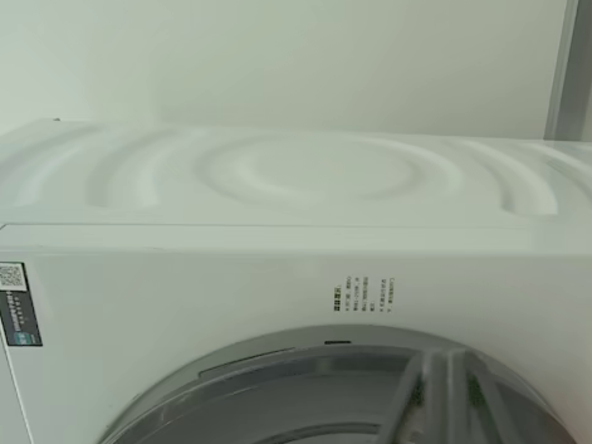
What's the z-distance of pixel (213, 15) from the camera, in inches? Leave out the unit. 36.4
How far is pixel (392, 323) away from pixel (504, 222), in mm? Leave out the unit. 107
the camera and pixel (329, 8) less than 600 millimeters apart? no
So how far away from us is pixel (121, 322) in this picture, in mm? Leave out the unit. 395
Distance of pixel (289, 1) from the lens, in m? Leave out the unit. 0.921
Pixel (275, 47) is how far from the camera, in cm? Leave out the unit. 93.5
